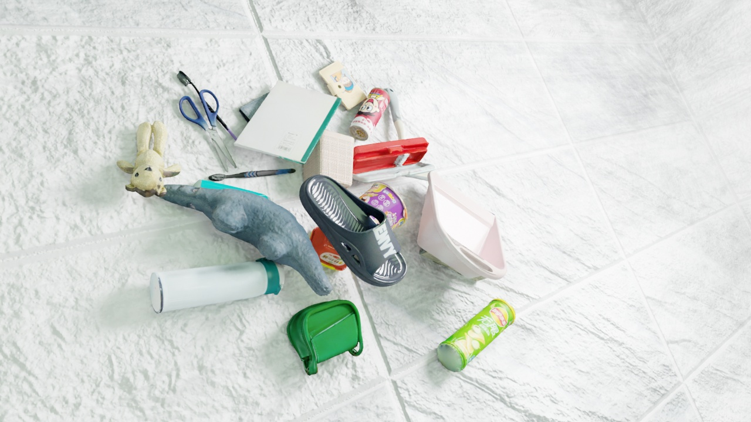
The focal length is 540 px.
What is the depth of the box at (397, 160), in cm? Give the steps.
Endpoints: (352, 172), (433, 167)
Physical size ≈ 18.1 cm
Apparent size = √((433 - 352)² + (172 - 167)²) = 81 px
Distance from the camera = focal length × physical size / apparent size = 540 × 18.1 / 81 = 120.7 cm
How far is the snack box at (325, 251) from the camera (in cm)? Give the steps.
Endpoints: (313, 229), (342, 270)
Physical size ≈ 10.0 cm
Apparent size = √((342 - 313)² + (270 - 229)²) = 50 px
Distance from the camera = focal length × physical size / apparent size = 540 × 10.0 / 50 = 108.0 cm
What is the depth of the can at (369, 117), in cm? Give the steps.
Endpoints: (385, 89), (355, 138)
Physical size ≈ 13.6 cm
Apparent size = √((385 - 355)² + (138 - 89)²) = 57 px
Distance from the camera = focal length × physical size / apparent size = 540 × 13.6 / 57 = 128.8 cm
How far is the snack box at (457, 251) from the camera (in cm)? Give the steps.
Endpoints: (423, 210), (497, 278)
Physical size ≈ 24.3 cm
Apparent size = √((497 - 423)² + (278 - 210)²) = 100 px
Distance from the camera = focal length × physical size / apparent size = 540 × 24.3 / 100 = 131.2 cm
